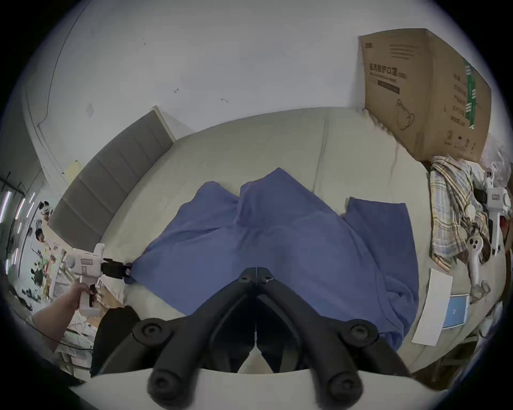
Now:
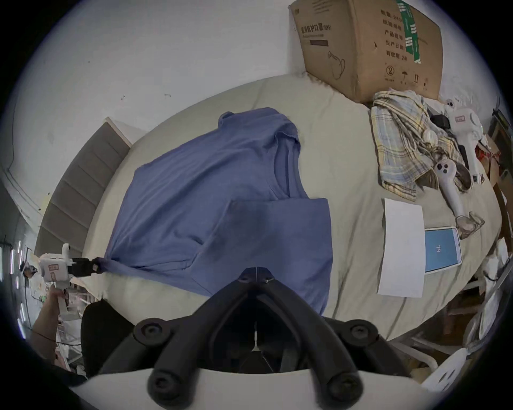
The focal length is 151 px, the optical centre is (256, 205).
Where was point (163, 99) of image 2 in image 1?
[219, 103]
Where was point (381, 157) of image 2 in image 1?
[435, 229]
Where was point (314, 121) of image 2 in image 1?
[386, 179]
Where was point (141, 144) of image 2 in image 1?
[188, 143]
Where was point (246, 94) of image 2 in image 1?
[311, 122]
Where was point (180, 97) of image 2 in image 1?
[237, 105]
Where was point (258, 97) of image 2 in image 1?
[326, 131]
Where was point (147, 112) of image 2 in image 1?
[199, 112]
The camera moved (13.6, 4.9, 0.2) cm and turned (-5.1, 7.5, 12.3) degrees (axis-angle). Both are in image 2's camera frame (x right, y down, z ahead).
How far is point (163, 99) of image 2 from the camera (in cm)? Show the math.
Match in image 1: (219, 103)
Lens distortion: too large to triangulate
Depth by eye ≈ 76.5 cm
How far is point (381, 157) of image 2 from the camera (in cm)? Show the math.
Match in image 1: (435, 229)
Lens distortion: too large to triangulate
Depth by eye ≈ 23.1 cm
